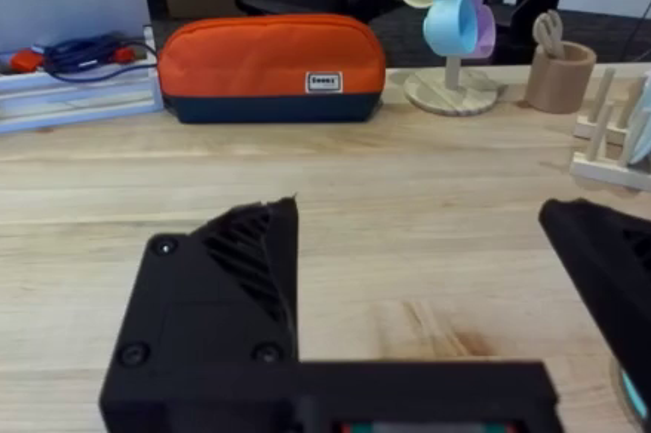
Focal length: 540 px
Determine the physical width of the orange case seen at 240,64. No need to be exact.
10 cm.
